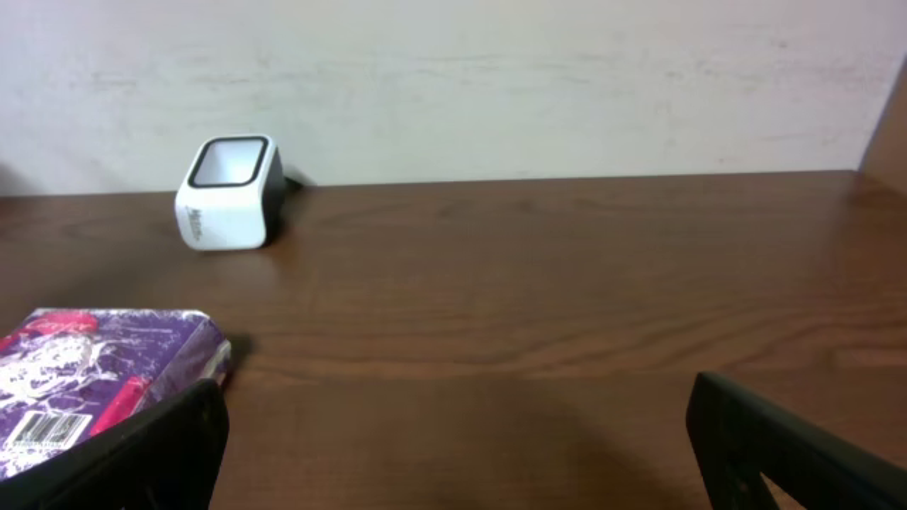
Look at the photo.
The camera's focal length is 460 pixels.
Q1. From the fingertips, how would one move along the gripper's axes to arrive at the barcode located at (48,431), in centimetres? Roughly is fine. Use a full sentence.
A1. In the tool frame, the barcode located at (48,431) is offset from the fingertips by 20 centimetres left, 10 centimetres down and 9 centimetres forward.

